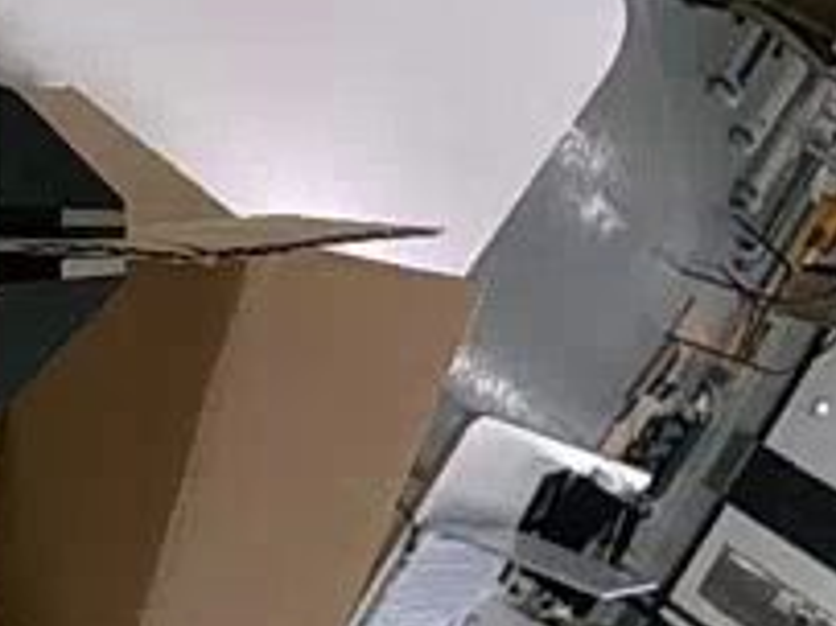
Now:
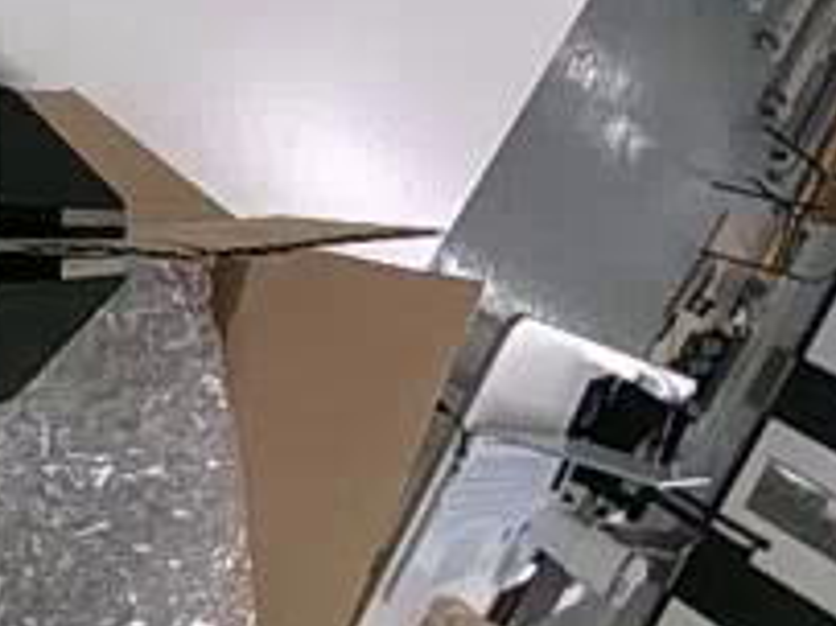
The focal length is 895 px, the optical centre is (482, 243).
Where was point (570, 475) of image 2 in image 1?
[517, 570]
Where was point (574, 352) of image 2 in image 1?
[529, 446]
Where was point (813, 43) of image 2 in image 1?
[785, 141]
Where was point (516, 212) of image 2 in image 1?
[485, 289]
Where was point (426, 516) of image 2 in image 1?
[369, 611]
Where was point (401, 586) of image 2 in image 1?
out of view
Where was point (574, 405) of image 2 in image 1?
[527, 500]
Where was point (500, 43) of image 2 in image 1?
[473, 181]
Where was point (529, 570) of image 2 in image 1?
out of view
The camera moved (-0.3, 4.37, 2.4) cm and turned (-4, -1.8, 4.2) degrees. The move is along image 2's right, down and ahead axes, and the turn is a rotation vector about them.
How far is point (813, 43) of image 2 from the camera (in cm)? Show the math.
Same point in image 1: (785, 141)
Lens distortion: small
Without the rotation = (785, 141) rotated by (4, 1.8, -4.2) degrees = (810, 52)
Disparity in y = 52 - 43 = 9 px, too small to triangulate
Depth: about 413.5 cm
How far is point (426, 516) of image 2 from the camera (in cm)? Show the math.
Same point in image 1: (369, 611)
Lens distortion: small
Without the rotation = (369, 611) rotated by (4, 1.8, -4.2) degrees = (424, 545)
Disparity in y = 545 - 516 = 29 px
Pixels from centre = 545 - 243 = 302 px
Depth = (focal length * move down - pixels from centre * move ahead) / disparity = (895 * 4.37 - 302 * 2.4) / 29 = (3911.15 - 724.8) / 29 = 3186.35 / 29 = 109.9 cm
